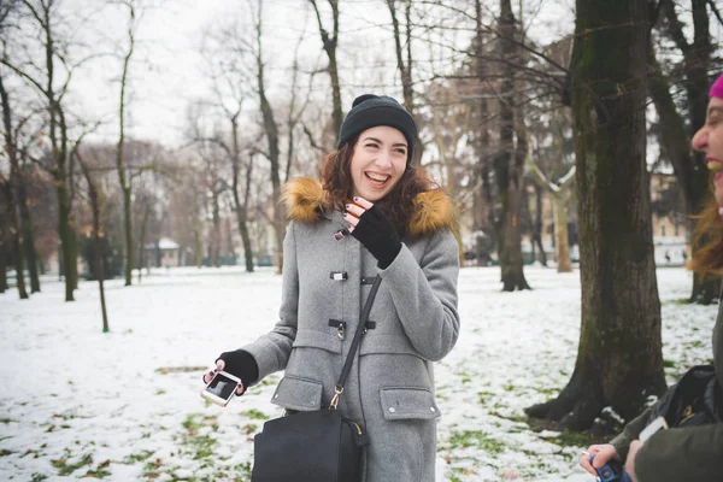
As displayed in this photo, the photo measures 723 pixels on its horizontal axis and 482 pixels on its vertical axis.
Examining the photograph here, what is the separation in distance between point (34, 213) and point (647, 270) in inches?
1514

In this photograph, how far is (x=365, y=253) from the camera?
1.95 metres

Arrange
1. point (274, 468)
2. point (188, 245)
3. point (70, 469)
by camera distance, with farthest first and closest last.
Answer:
point (188, 245), point (70, 469), point (274, 468)

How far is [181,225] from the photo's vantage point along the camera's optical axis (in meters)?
60.5

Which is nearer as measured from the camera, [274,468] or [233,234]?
[274,468]

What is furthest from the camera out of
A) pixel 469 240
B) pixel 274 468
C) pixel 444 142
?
pixel 469 240

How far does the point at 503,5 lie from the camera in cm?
675

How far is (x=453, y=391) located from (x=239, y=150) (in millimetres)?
27981

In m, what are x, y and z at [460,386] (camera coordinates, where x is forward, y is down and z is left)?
(6.06, 1.73, -1.18)

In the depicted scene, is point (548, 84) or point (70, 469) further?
point (548, 84)

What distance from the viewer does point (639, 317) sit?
4316mm

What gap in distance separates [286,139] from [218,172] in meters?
8.56

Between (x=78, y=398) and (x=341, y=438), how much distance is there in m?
5.49

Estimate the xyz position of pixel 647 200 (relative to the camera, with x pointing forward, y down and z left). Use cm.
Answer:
(437, -35, -246)

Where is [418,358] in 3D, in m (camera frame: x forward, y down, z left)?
(1.84, 0.43, -0.21)

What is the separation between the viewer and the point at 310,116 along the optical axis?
3161 centimetres

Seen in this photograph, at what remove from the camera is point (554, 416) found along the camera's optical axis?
4711mm

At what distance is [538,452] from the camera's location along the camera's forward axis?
4086 mm

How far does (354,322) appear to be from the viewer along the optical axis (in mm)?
1849

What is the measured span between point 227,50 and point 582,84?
26313 millimetres

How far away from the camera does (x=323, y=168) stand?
2.20m

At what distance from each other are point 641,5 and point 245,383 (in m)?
4.45

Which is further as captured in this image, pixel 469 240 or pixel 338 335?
pixel 469 240
